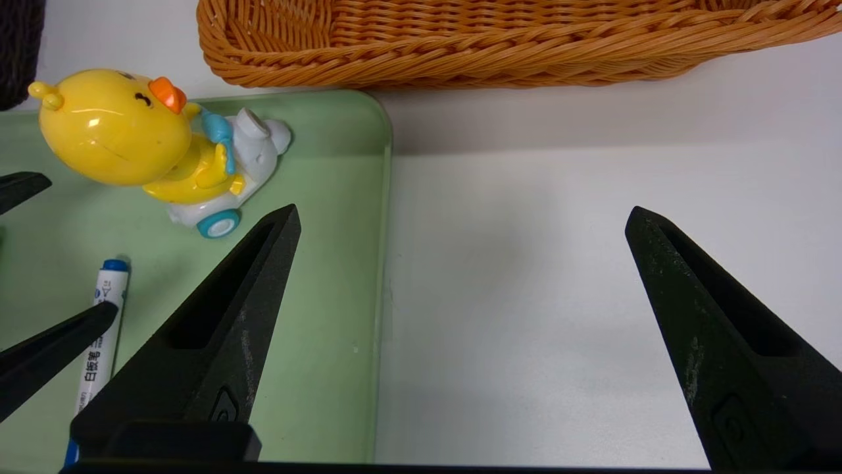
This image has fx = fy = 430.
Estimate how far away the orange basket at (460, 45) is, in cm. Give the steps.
Real span ≈ 25.5 cm
Edges: (200, 44), (788, 44)
Apparent span = 788 − 200 = 588 px
Depth = focal length × real span ÷ apparent span = 430 × 25.5 ÷ 588 = 18.6 cm
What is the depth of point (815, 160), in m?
0.232
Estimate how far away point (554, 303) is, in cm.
24.0
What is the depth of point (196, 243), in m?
0.289
